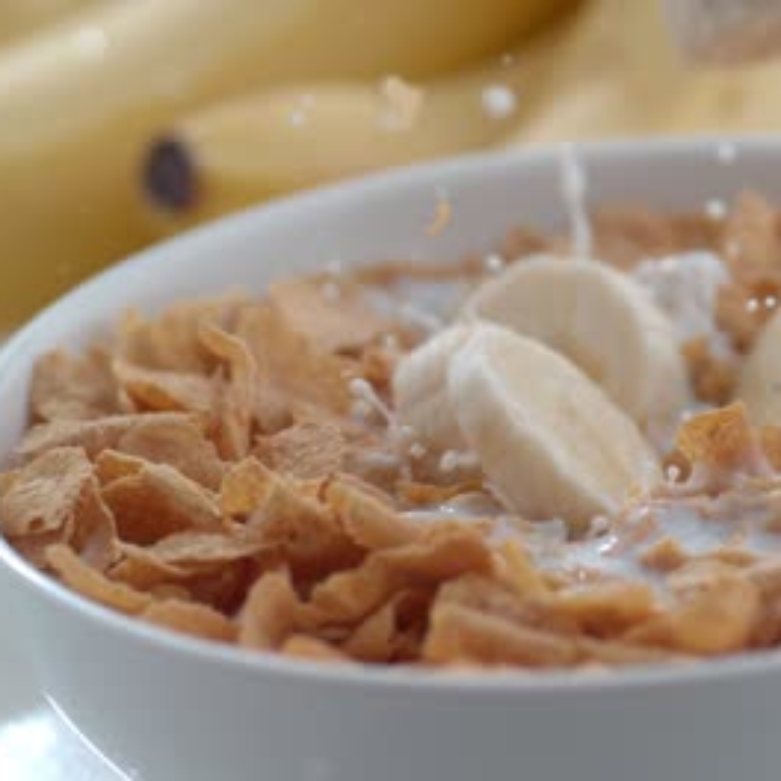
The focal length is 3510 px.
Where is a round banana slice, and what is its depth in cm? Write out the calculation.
Pixel: (593, 329)
Opposite edges: (504, 273), (687, 391)
Span in pixels = √((687 − 504)² + (391 − 273)²) = 218 px
True span ≈ 3.2 cm
Distance from the camera = focal length × true span ÷ span in pixels = 3510 × 3.2 ÷ 218 = 51.5 cm
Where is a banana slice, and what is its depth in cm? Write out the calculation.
Pixel: (525, 421)
Opposite edges: (412, 353), (637, 489)
Span in pixels = √((637 − 412)² + (489 − 353)²) = 263 px
True span ≈ 3.5 cm
Distance from the camera = focal length × true span ÷ span in pixels = 3510 × 3.5 ÷ 263 = 46.7 cm
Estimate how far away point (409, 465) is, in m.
0.48
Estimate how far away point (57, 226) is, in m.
0.66
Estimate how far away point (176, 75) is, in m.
0.66
